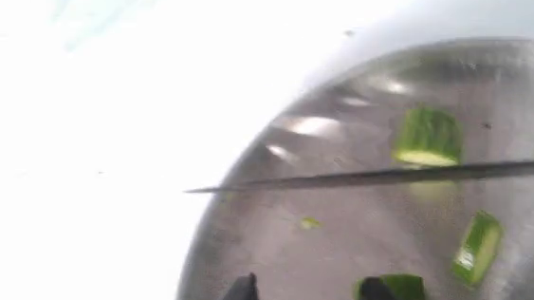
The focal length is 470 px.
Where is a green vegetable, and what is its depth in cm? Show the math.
Pixel: (472, 260)
Opposite edges: (464, 280), (492, 216)
Apparent size = sqrt((492 - 464)^2 + (280 - 216)^2) = 70 px
Real size ≈ 3.0 cm
Distance = focal length * real size / apparent size = 470 * 3.0 / 70 = 20.1 cm
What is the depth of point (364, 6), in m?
0.26
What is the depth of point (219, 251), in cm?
23.4
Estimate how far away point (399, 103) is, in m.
0.23
